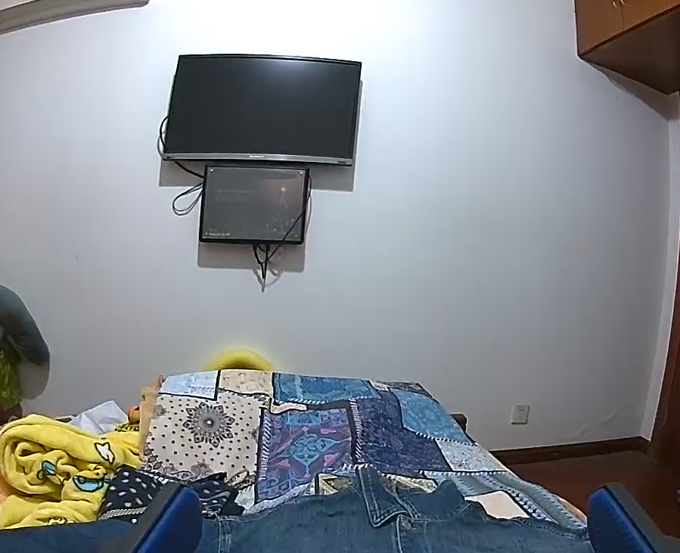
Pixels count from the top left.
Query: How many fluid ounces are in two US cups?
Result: 16 fluid ounces
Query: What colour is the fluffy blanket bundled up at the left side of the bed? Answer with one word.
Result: Yellow
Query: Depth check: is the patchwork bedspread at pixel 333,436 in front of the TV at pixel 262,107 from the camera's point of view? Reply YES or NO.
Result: YES
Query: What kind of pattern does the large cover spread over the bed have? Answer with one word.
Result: Patchwork
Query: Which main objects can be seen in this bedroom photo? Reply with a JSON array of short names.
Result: ["large wall-mounted screen", "smaller wall-mounted screen", "cables", "bed", "bed cover", "fleece blanket", "dark patterned cloth", "denim garment", "wall outlet", "overhead cabinet"]
